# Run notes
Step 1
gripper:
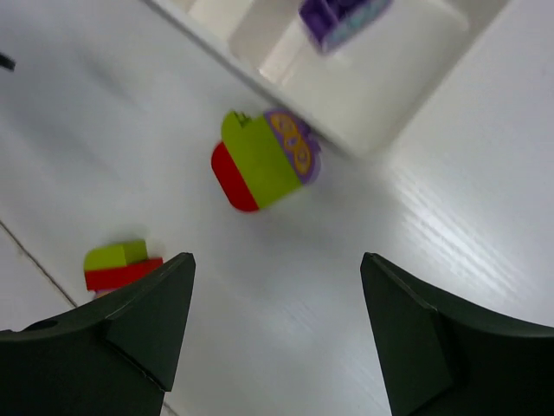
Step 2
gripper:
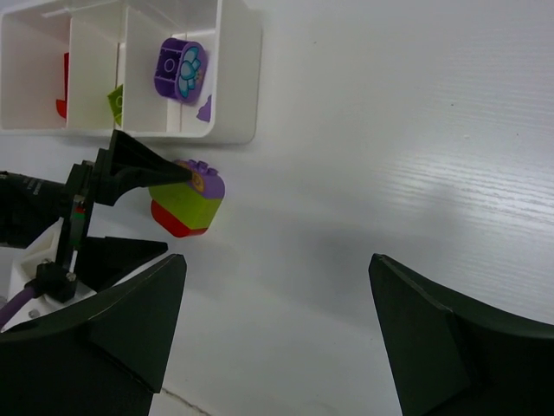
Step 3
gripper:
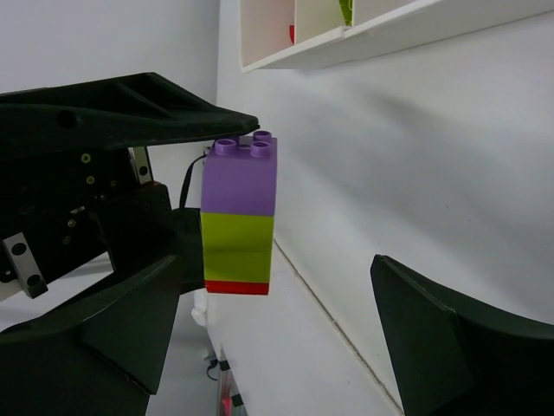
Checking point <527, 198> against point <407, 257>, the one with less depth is point <527, 198>.
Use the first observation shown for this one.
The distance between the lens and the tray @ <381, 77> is 26.4 cm.
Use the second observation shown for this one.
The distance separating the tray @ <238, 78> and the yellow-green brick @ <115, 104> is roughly 19.7 cm.
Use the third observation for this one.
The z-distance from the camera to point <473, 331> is 7.2 cm.
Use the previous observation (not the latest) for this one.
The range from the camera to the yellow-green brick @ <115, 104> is 41.6 cm.
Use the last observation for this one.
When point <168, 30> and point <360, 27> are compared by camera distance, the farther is point <168, 30>.
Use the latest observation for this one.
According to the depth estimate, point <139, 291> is 10.2 cm from the camera.
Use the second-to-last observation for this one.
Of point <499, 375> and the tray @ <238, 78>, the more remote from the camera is the tray @ <238, 78>.
